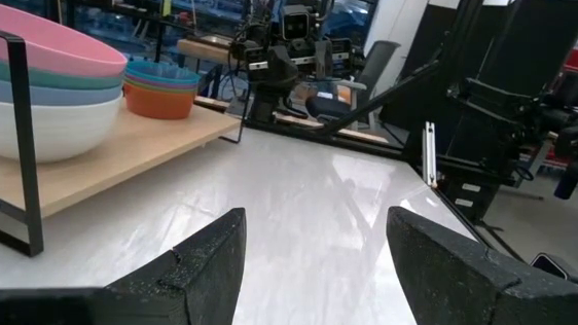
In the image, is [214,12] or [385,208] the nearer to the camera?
[385,208]

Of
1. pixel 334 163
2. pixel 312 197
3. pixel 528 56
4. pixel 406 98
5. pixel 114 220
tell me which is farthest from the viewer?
pixel 528 56

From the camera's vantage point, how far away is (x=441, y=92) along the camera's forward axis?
817 mm

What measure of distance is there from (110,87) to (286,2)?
0.39m

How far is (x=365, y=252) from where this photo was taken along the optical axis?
433 millimetres

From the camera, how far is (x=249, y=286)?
1.074ft

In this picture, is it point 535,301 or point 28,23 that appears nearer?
point 535,301

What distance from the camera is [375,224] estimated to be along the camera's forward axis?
506 mm

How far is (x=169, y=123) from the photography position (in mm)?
534

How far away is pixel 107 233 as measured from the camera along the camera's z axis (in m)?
0.34

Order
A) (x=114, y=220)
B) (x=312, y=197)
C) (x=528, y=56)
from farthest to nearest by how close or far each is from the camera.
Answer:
1. (x=528, y=56)
2. (x=312, y=197)
3. (x=114, y=220)

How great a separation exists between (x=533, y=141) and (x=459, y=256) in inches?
35.19

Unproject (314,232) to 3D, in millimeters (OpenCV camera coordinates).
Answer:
(34, 94, 443)

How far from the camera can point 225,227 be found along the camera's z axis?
87mm

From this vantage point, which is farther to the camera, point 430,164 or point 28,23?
point 430,164

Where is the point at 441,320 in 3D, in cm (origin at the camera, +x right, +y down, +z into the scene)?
(3.5, 3.6, 7.6)

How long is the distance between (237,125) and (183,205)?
258mm

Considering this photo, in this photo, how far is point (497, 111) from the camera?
834 mm

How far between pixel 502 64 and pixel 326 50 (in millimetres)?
3709

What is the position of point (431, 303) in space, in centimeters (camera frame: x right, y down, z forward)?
(3.5, 3.4, 8.0)

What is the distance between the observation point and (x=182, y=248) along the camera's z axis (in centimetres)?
7.5

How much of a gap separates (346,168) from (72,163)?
487 millimetres

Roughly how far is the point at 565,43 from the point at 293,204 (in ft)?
12.34
